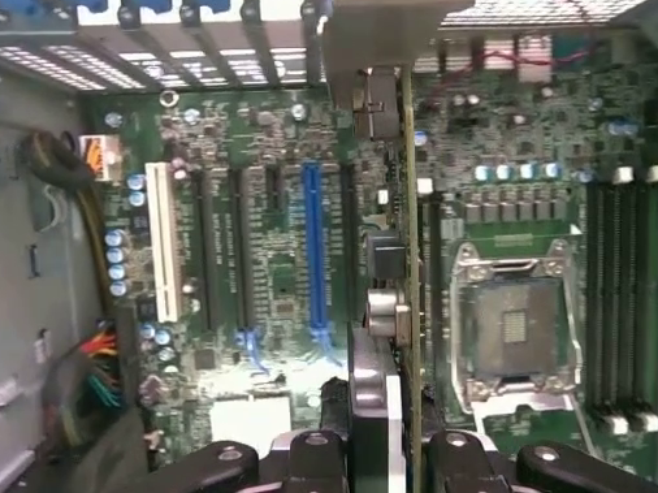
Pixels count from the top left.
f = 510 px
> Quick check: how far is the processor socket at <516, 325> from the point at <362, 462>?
Straight line: 21.5 centimetres.
